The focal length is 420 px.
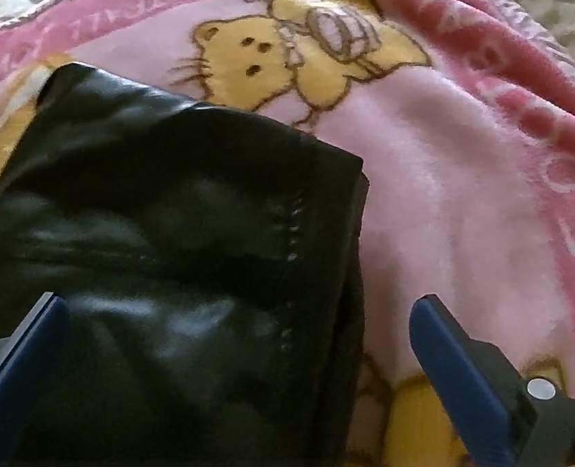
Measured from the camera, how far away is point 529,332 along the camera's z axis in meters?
0.20

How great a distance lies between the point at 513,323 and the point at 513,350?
0.02 m

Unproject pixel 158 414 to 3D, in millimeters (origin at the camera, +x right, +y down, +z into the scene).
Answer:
(-45, 68, 140)

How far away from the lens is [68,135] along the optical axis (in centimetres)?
20.0

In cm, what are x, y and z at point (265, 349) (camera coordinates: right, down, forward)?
(-0.8, 4.5, 16.1)

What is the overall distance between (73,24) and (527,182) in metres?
0.55

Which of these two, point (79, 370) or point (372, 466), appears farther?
point (372, 466)

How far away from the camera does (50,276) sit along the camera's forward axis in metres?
0.17

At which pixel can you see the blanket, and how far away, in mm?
(484, 178), 250 mm

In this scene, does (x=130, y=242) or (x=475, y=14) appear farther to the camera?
(x=475, y=14)

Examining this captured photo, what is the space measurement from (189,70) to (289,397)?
30.7 centimetres

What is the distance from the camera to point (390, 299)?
0.23m

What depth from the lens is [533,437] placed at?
0.197 feet

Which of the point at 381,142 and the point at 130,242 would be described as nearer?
the point at 130,242

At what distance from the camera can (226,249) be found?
0.583 feet

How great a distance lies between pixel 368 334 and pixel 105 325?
0.13 metres

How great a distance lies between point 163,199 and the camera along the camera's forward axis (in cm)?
18.5

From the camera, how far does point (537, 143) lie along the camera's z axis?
25.4cm
